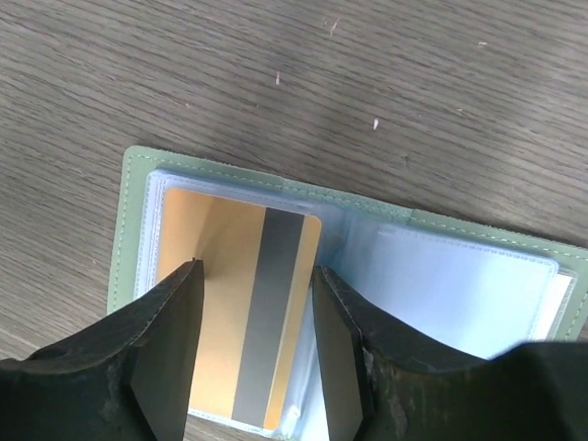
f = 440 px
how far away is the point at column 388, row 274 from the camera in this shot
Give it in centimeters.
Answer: 14.5 centimeters
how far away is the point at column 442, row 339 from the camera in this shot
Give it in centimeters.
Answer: 14.7 centimeters
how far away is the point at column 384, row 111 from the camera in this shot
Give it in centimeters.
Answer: 14.0 centimeters
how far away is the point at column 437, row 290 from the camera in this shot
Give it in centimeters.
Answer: 14.3 centimeters
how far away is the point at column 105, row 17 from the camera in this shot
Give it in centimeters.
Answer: 14.7 centimeters
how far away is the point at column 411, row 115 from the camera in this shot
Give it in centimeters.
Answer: 13.9 centimeters
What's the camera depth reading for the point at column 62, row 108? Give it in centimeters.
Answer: 15.8 centimeters
